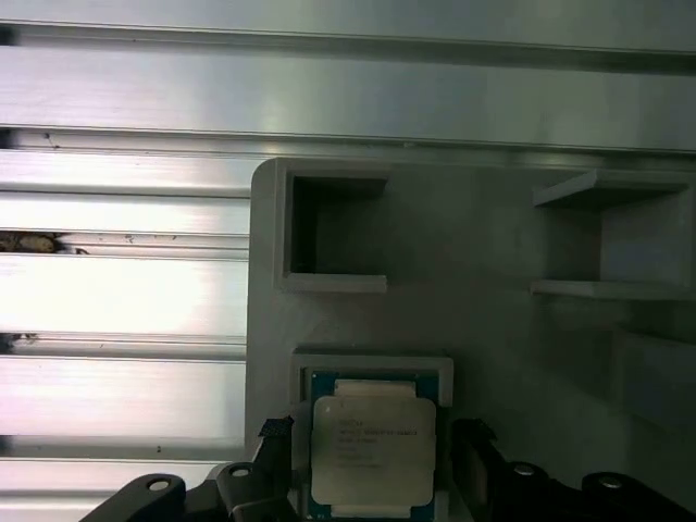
Question: Tell me the distance from the viewpoint to the cpu @ column 372, row 448. In centimetres, please.
Answer: 14.8 cm

Question: Checking: how far is the spot at pixel column 8, row 300 from my camera right now in centimetres?
Answer: 16.6 cm

Question: Tell me how far into the scene the grey plastic tray @ column 489, row 250 sits, measured from the camera. In centimetres, please.
Answer: 16.4 cm

